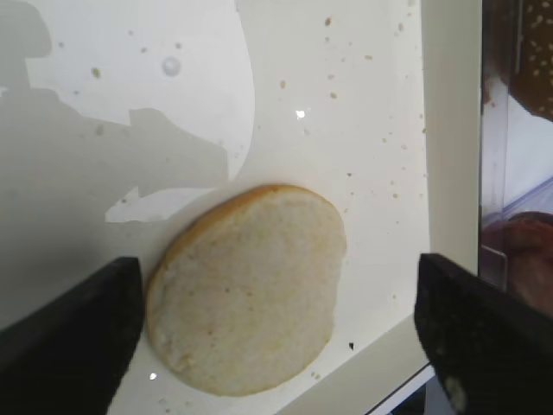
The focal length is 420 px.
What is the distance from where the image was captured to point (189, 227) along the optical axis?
0.154 metres

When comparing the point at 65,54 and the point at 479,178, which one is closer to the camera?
the point at 65,54

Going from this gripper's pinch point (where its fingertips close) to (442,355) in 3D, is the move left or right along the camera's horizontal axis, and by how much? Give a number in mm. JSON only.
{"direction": "right", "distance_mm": 39}

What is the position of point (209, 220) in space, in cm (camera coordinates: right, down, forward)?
(-2.4, 1.2, 15.1)

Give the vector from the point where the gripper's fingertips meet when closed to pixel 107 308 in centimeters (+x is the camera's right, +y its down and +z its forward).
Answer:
(-4.0, 0.0, -2.3)

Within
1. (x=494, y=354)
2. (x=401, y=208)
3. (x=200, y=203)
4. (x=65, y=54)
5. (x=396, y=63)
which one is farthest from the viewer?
(x=401, y=208)

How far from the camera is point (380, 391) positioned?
8.57 inches

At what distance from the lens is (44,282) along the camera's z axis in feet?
0.436

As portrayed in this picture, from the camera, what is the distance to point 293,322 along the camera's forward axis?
0.180 meters

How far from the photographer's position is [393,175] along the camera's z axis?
0.673 ft

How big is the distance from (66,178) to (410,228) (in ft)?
0.548

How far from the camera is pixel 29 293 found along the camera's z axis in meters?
0.132

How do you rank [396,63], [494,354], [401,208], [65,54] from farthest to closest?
[401,208] → [396,63] → [65,54] → [494,354]

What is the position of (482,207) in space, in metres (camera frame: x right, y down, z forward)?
(0.102, 0.010, 0.212)

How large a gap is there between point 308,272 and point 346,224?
3.4 centimetres

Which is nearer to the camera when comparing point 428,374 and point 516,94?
point 516,94

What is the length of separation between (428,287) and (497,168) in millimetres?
124

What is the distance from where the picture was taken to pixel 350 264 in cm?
20.7

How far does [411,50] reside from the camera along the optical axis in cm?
18.8

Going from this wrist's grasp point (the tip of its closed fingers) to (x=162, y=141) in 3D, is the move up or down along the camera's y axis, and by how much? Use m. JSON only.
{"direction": "up", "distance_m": 0.043}

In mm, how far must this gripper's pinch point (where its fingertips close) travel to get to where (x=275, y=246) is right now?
43

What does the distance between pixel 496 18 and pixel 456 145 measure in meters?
0.056

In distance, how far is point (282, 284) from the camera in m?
0.172

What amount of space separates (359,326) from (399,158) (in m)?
0.091

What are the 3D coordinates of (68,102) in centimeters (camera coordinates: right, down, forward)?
(-6.0, -2.4, 12.2)

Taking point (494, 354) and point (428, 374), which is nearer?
point (494, 354)
